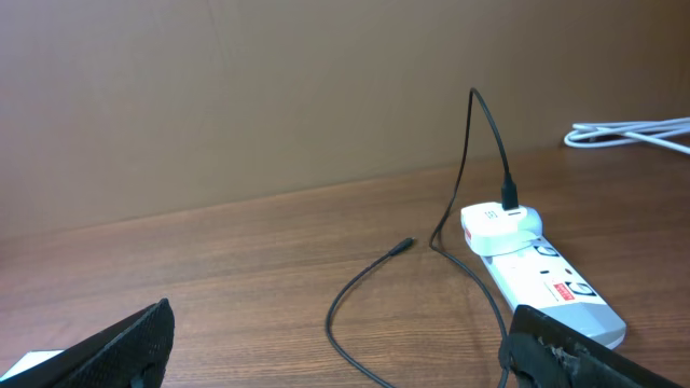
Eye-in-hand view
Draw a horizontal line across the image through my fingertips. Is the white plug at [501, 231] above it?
yes

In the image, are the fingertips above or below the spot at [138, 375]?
above

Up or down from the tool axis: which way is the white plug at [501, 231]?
down

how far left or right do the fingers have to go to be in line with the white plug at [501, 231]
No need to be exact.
15 cm to the right

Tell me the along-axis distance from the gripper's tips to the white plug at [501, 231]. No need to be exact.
21 cm

